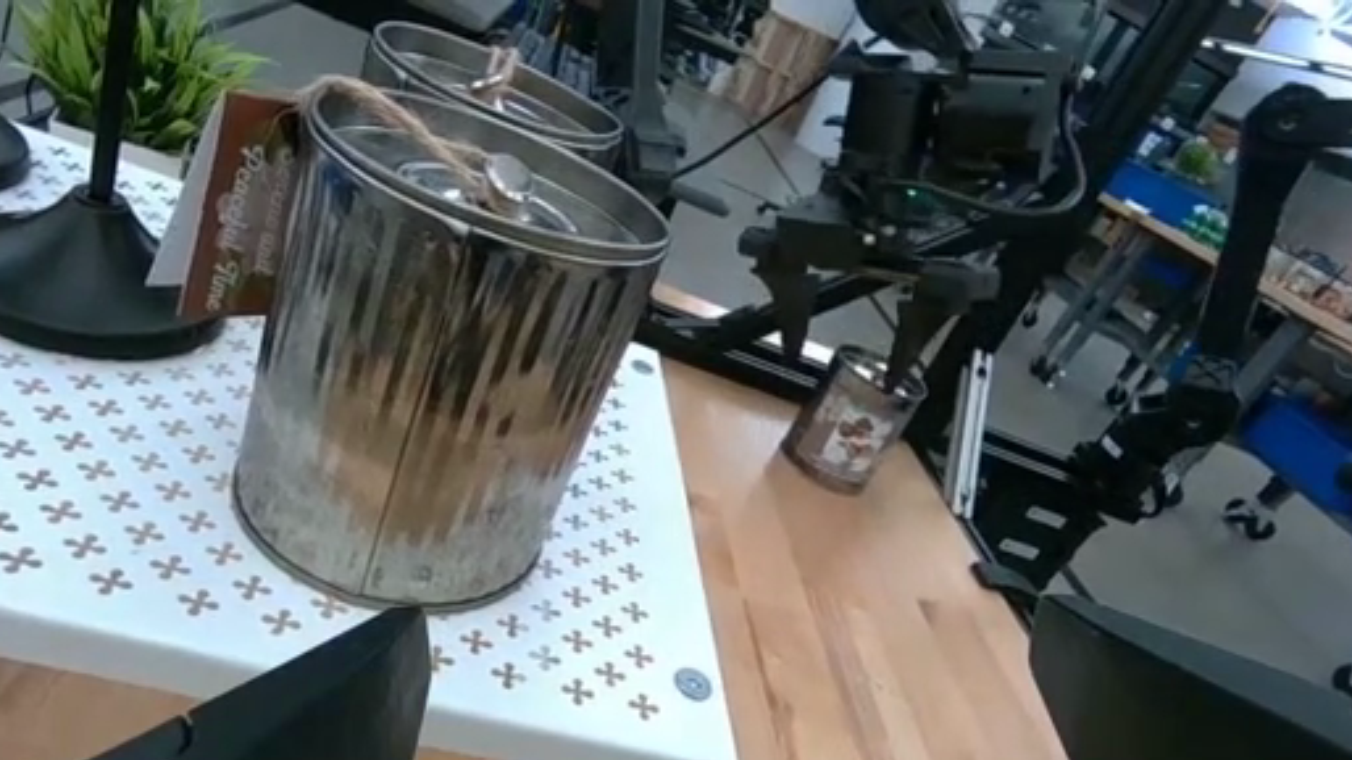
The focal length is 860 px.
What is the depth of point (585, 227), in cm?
18.8
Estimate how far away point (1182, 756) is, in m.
0.08
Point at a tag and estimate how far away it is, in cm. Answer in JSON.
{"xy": [222, 248], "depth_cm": 17.6}
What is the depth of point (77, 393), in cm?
20.4
